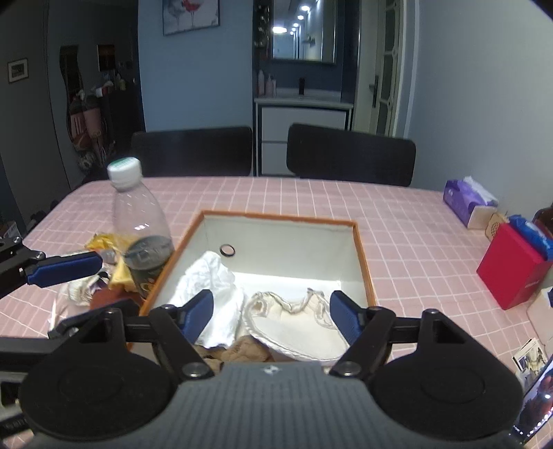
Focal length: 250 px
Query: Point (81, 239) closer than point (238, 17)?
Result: Yes.
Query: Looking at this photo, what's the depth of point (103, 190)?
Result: 2.3 ft.
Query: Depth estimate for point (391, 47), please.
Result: 4.1 ft.
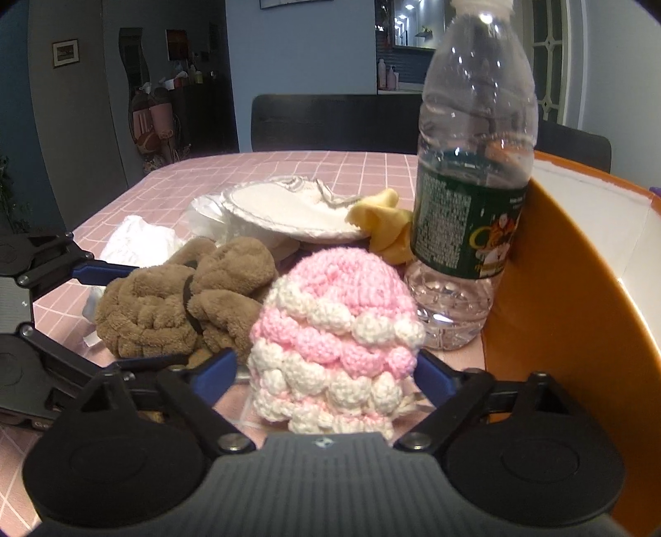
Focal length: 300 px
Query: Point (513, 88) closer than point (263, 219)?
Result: Yes.
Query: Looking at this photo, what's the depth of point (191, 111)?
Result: 8.4 ft.
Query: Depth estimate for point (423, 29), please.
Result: 5.6 ft.
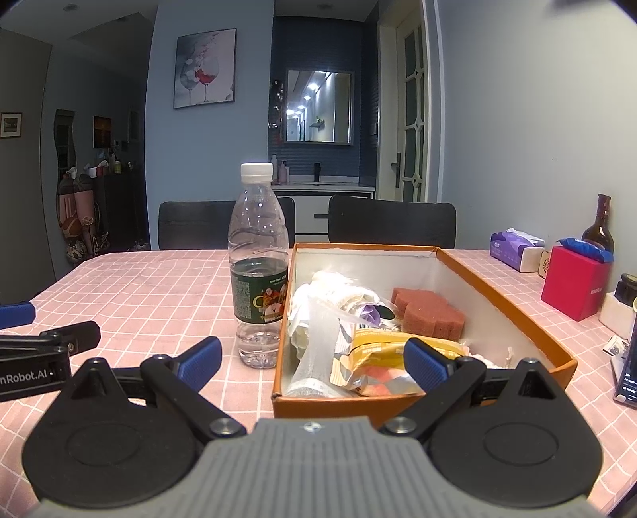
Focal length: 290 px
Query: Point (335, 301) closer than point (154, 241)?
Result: Yes.
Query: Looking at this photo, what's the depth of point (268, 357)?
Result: 1.1 ft.
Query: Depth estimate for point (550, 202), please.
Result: 2.1 ft.
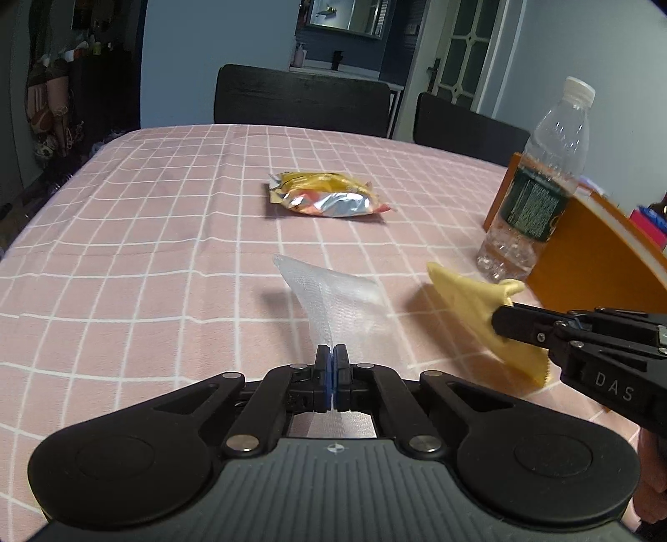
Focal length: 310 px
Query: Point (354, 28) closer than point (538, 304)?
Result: No.
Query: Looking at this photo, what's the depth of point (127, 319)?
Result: 0.6 ft.
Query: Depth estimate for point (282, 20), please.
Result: 4.4 ft.
